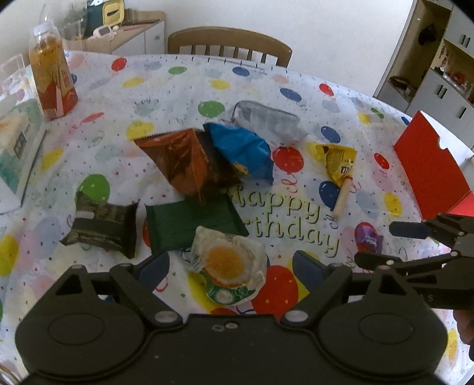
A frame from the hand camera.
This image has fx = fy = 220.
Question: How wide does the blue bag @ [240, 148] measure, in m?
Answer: 0.039 m wide.

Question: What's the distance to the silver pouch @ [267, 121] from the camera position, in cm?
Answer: Approximately 28.5 cm.

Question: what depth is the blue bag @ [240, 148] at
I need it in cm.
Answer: It's about 21.1 cm away.

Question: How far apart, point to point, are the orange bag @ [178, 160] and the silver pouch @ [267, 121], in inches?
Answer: It comes to 5.8 in.

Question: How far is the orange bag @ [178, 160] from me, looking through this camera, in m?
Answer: Depth: 0.198 m.

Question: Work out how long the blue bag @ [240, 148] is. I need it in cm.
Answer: Around 8.1 cm, longest side.

